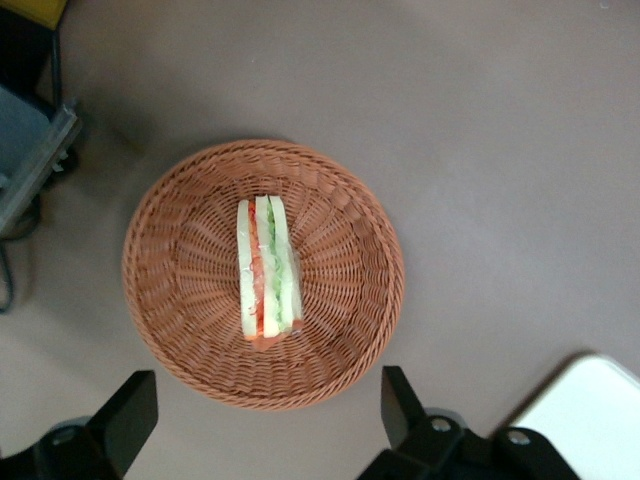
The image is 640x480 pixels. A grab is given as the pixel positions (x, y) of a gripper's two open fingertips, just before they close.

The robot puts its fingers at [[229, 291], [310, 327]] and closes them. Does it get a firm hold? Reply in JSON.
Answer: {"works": true}

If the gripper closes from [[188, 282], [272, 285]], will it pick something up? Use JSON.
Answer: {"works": false, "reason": "finger_hits_object"}

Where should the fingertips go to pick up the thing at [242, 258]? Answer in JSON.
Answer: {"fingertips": [[227, 286], [311, 298]]}

